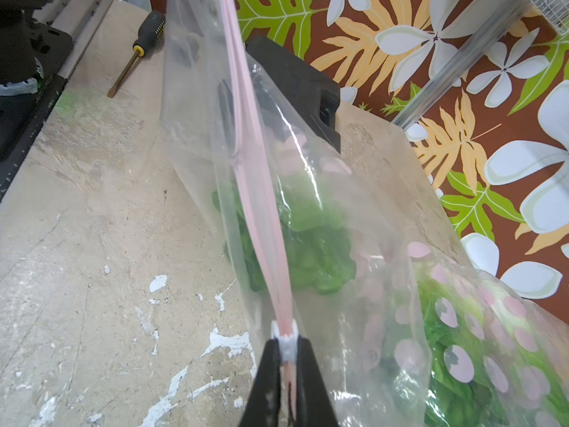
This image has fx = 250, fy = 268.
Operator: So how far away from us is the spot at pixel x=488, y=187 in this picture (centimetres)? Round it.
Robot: 55 cm
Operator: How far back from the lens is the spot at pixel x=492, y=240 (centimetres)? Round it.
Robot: 53 cm
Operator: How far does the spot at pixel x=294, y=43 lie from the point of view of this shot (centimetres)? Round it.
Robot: 55 cm
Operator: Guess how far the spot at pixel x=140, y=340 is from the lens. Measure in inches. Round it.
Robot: 8 in
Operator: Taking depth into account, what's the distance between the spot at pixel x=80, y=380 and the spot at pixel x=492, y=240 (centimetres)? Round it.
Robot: 68 cm
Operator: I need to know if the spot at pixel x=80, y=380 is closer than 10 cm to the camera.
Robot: No
